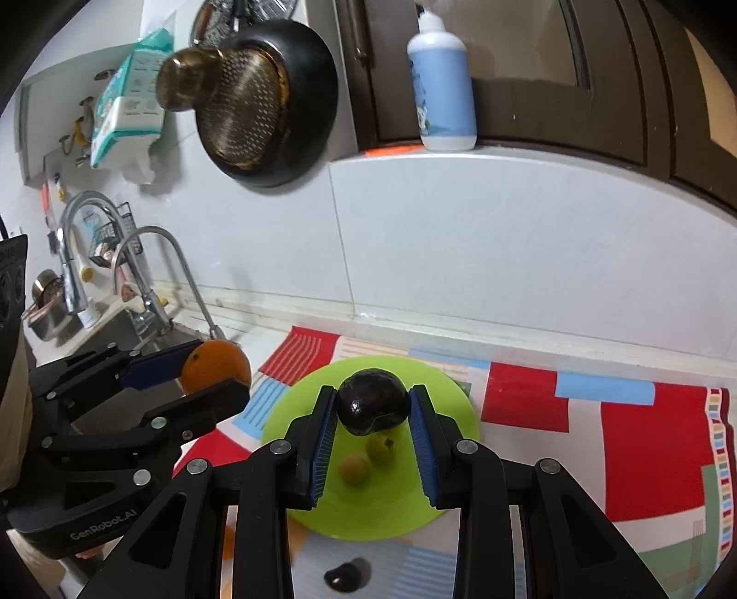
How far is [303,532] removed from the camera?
19.0cm

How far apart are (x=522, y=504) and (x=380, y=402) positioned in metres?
0.066

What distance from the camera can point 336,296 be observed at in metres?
0.383

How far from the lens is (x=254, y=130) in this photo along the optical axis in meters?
0.232

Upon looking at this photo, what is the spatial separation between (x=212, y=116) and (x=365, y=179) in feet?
0.693

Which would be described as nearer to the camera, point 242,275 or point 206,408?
point 206,408

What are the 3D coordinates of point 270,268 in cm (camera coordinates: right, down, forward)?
(-15.4, -7.2, 40.4)

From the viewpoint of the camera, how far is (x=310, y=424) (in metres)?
0.091

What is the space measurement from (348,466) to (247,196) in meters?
0.354

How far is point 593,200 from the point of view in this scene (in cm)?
18.3

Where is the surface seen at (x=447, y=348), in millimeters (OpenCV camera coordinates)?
(90, 37, 332)

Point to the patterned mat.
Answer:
(645, 438)

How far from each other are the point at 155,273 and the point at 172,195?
0.319 meters

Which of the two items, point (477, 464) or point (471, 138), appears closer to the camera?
point (477, 464)

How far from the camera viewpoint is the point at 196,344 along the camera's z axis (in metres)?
0.140

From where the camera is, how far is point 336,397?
11.6 centimetres

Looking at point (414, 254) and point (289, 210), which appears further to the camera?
point (289, 210)

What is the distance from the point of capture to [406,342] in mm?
353
